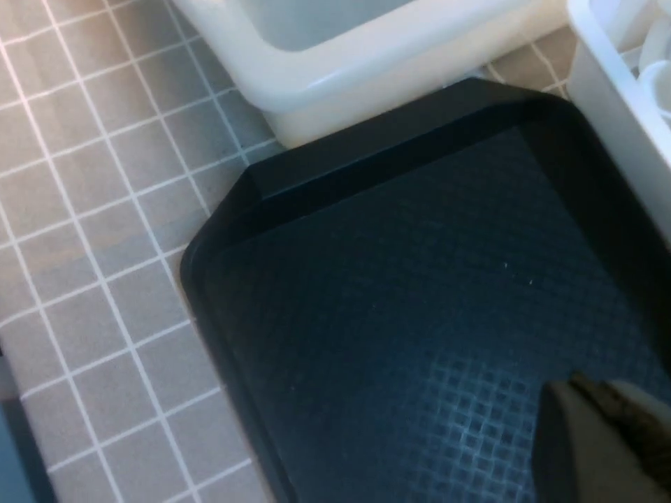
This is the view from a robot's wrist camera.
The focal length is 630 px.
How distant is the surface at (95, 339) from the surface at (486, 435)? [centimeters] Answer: 25.2 centimeters
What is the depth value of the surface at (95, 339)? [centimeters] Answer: 40.2 centimeters
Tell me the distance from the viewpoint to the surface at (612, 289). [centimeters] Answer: 42.4 centimeters
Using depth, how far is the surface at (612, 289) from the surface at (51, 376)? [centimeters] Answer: 36.6 centimeters
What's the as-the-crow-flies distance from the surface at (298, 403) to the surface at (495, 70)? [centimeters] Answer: 28.2 centimeters
